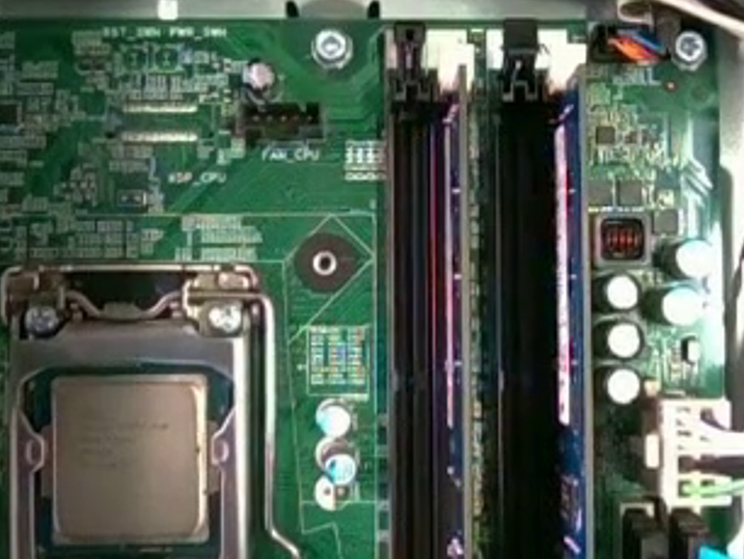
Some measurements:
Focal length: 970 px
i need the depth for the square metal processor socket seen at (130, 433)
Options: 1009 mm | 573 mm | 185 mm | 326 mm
185 mm
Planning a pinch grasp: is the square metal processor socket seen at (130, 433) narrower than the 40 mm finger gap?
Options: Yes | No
Yes
